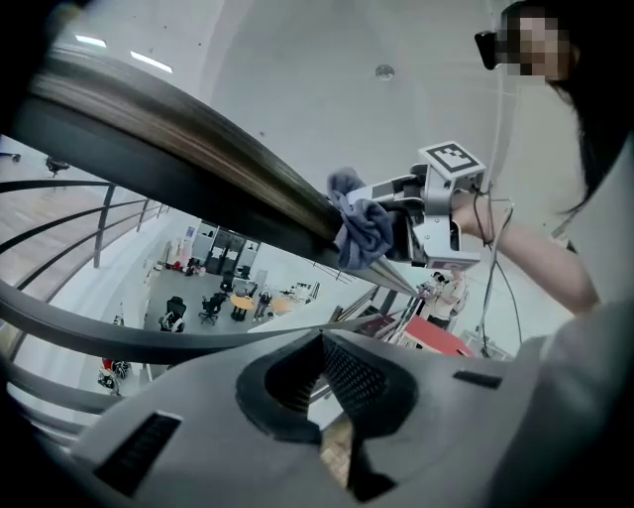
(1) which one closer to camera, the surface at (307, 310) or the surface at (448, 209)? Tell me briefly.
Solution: The surface at (448, 209) is nearer.
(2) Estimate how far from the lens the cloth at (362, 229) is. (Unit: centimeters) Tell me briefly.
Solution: Around 18.9 centimetres.
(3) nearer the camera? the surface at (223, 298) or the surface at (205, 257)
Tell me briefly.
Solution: The surface at (223, 298) is nearer.
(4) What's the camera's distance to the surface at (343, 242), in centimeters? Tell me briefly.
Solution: The camera is 20.8 centimetres from the surface at (343, 242).
